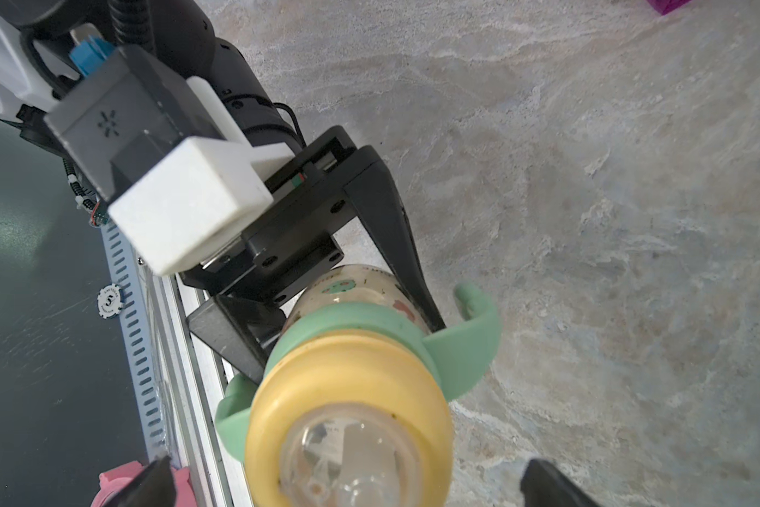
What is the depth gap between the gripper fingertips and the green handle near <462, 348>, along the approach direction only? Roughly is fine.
For the fingertips to be even with the green handle near <462, 348>, the arm must advance 4cm.
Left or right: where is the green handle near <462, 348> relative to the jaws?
The green handle near <462, 348> is positioned to the gripper's right.
